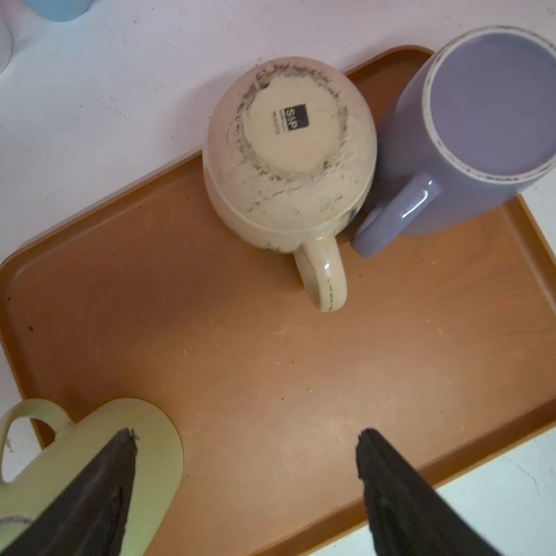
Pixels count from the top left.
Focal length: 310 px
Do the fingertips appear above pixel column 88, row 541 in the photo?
Yep.
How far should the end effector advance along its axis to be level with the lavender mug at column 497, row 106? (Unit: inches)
About 4.1in, forward only.
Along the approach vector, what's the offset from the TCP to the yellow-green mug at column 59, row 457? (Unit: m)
About 0.042m, forward only.
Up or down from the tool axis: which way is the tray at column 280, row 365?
Go down.
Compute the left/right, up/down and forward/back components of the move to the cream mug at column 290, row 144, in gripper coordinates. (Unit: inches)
You'd move 0.8in right, 2.8in up and 3.8in forward.
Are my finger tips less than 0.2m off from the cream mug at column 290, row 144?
yep
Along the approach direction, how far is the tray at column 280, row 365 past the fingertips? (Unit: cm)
11.2cm from the fingertips.
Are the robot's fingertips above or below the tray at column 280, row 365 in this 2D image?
The robot's fingertips appear below the tray at column 280, row 365 in the 2D image.
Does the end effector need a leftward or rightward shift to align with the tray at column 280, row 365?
The tray at column 280, row 365? right.
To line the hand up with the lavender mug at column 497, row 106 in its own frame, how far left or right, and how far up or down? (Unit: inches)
Shift 4.7in right and 3.5in up.
